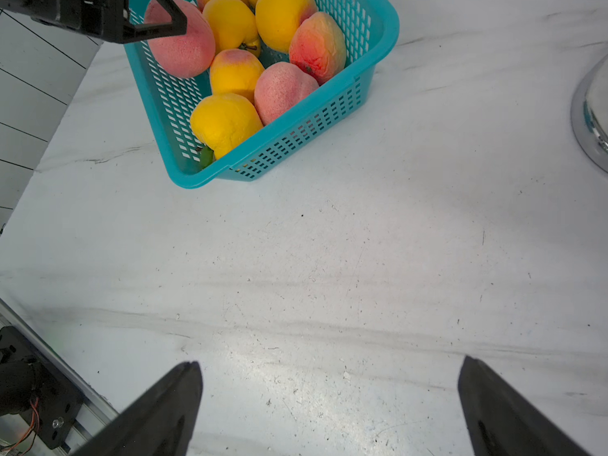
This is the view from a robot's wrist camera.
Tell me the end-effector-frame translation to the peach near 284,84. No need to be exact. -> 2 inches to the left, 3 inches up and 10 inches forward
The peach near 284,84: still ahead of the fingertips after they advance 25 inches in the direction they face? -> No
